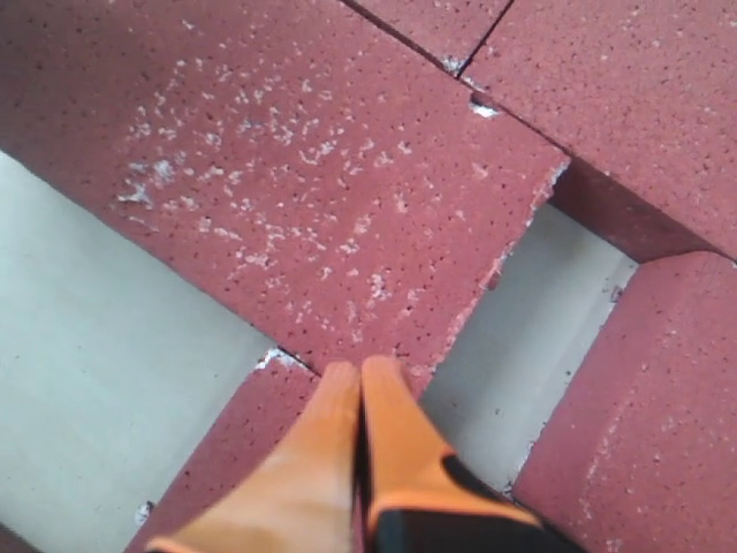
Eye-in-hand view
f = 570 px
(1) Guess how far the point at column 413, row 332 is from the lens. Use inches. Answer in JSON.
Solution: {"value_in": 7.8}
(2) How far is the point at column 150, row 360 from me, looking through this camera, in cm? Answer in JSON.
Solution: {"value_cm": 23.8}
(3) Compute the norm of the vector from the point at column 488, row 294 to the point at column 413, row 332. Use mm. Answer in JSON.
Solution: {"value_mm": 65}
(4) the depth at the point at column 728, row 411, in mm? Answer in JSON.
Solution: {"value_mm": 199}
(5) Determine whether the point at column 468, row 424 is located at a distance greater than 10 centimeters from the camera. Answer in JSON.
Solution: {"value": true}
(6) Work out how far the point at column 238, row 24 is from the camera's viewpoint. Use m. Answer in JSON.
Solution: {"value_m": 0.213}
